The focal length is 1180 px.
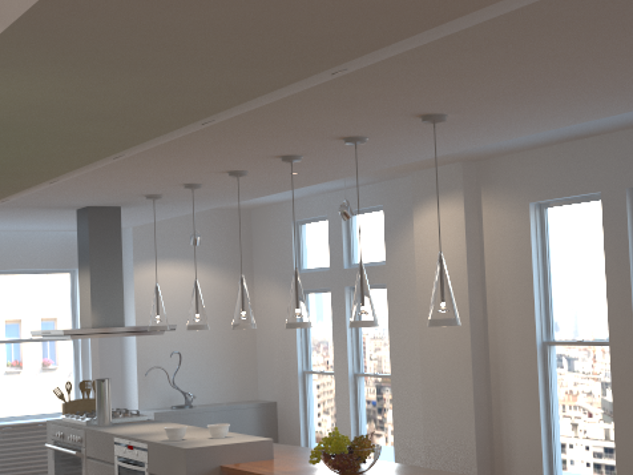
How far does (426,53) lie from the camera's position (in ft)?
13.7

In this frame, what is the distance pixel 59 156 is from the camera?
455 cm

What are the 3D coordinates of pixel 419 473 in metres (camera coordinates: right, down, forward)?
(0.58, 1.31, 6.56)

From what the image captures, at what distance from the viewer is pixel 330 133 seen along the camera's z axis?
5.98 metres

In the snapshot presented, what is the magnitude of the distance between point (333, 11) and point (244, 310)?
4.96 m

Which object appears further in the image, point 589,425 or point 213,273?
point 213,273

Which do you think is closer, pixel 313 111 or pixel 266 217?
pixel 313 111

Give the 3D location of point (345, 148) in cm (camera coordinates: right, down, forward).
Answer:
(16, -49, 655)

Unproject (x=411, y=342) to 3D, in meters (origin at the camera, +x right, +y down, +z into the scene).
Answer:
(0.79, 0.87, 9.73)

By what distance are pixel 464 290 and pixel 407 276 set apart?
3.23 ft

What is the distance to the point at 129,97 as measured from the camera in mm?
3394

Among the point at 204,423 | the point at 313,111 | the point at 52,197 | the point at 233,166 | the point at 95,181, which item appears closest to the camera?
the point at 313,111

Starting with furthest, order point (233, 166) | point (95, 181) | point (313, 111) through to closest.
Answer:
point (95, 181) > point (233, 166) > point (313, 111)

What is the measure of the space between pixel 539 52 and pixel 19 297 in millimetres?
8571

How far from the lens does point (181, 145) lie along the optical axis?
20.4 feet

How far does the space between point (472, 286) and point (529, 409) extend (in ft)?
3.39

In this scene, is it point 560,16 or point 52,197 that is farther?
point 52,197

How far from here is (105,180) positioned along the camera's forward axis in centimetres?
762

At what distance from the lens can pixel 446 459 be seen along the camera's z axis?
910cm

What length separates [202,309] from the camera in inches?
315

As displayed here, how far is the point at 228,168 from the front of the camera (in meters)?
7.25

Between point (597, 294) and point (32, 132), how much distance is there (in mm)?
4963

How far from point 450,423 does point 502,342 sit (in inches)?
32.6
